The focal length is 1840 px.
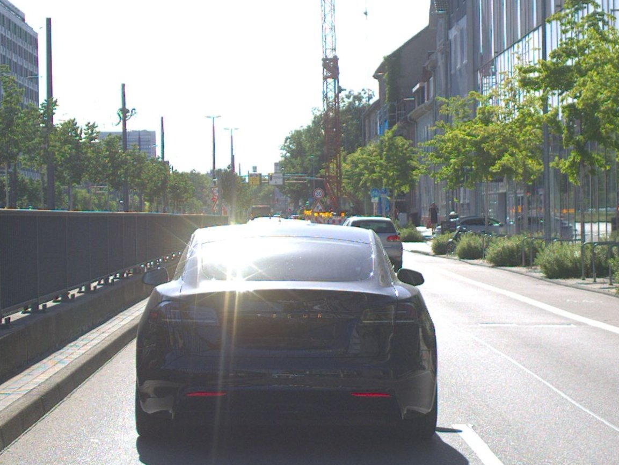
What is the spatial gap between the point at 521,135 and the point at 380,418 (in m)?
43.5

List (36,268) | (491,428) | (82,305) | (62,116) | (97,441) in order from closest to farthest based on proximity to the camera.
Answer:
(97,441), (491,428), (36,268), (82,305), (62,116)

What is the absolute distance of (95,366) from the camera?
16.2 m

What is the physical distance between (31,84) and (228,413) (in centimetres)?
5499

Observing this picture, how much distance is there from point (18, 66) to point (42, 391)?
51.8 metres

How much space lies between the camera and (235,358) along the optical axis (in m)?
10.8

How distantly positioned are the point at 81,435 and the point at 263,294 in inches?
79.8

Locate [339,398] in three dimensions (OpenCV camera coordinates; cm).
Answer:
(17, 98, 1094)

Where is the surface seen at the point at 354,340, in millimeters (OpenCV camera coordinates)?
(269, 634, 10902)

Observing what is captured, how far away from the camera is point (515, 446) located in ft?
38.9

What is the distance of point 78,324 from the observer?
18.9 m

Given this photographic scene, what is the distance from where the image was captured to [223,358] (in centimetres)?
1085

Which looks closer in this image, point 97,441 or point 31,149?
point 97,441

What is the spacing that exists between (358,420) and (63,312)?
7.41 m

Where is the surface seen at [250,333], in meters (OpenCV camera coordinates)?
(-0.35, 0.59, 10.90)

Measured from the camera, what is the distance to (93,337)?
63.5 ft

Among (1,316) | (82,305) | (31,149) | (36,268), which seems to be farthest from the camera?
(31,149)

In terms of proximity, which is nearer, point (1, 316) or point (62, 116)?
point (1, 316)

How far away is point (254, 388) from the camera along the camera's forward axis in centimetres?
1086

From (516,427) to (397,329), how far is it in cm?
227

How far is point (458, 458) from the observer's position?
11.4 metres

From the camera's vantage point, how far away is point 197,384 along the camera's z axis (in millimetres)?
10777

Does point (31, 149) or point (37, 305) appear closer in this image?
point (37, 305)
